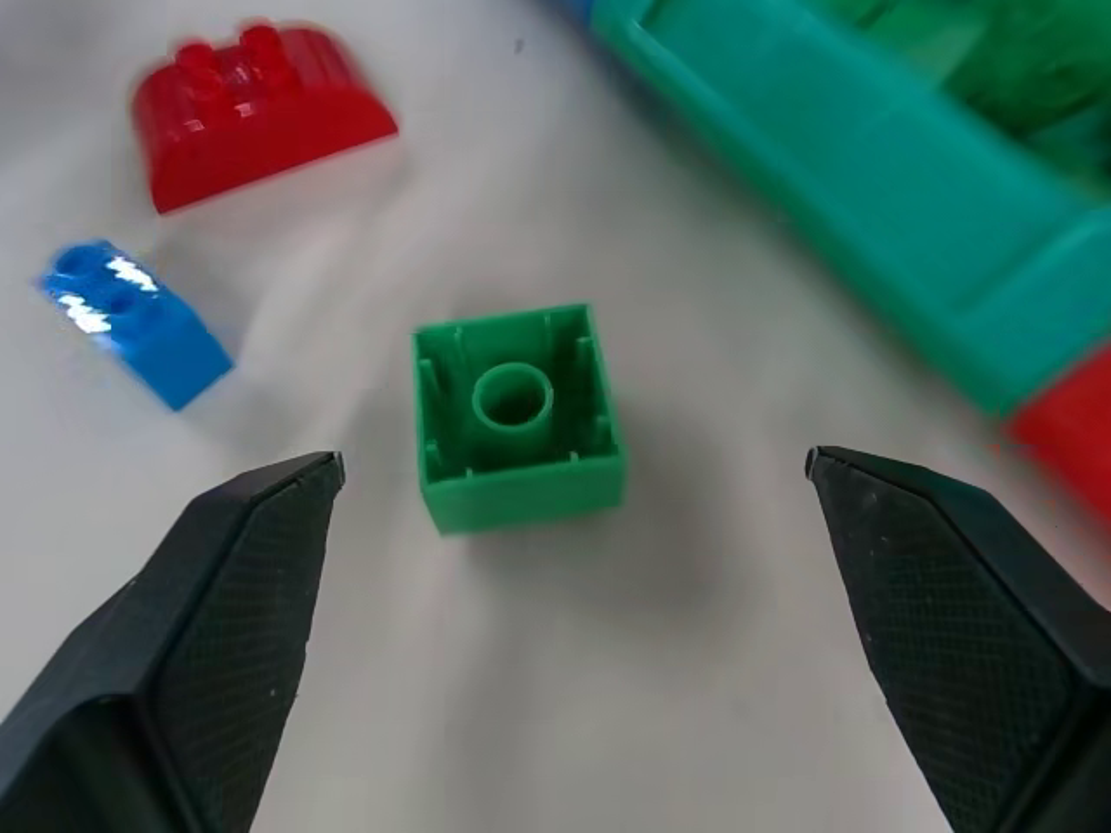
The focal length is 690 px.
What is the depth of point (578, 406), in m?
0.12
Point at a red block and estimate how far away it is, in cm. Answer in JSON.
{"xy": [252, 108], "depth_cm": 16.0}
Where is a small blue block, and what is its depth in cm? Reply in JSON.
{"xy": [110, 295], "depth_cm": 12.7}
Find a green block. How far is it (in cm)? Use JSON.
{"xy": [518, 438], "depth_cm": 11.1}
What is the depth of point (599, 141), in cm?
17.4
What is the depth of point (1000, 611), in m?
0.06
